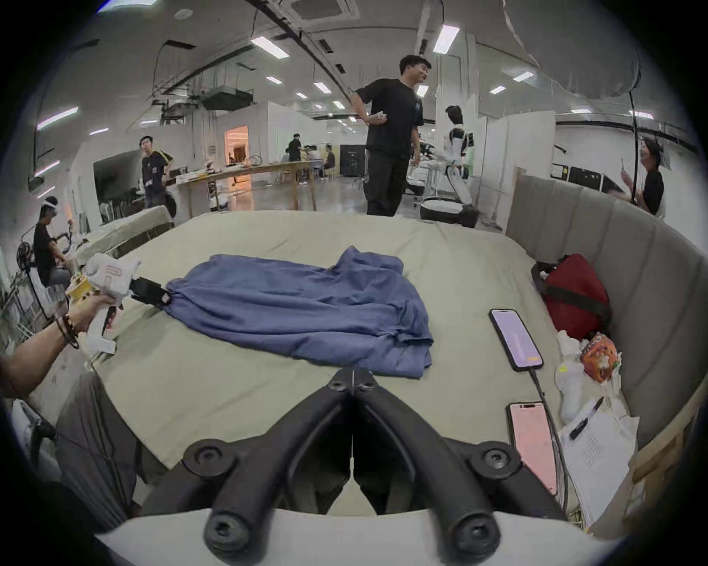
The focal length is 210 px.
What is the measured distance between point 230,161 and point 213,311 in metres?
8.155

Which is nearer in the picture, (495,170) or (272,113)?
(495,170)

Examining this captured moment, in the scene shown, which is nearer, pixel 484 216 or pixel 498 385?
pixel 498 385

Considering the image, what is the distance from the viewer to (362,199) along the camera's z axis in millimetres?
3762

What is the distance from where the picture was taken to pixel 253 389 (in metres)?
0.250

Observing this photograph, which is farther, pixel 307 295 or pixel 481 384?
pixel 307 295

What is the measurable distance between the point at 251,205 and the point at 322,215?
352.8 centimetres

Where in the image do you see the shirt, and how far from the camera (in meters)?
(298, 306), 0.387 meters

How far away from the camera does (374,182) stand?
4.934 ft

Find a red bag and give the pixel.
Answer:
(574,295)

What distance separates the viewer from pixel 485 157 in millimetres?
2797

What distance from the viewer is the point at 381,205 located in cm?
159.2

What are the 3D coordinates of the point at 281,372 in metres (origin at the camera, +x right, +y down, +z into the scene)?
(-0.108, 0.132, 0.280)

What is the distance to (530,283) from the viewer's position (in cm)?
49.8

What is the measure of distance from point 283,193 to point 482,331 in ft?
17.412

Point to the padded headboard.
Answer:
(614, 244)

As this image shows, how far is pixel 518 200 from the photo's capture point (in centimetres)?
74.7

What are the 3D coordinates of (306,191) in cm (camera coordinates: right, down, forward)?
(-115.5, -226.1, 474.4)

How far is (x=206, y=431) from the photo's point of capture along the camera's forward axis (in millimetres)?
181

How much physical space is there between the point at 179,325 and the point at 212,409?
0.227 meters
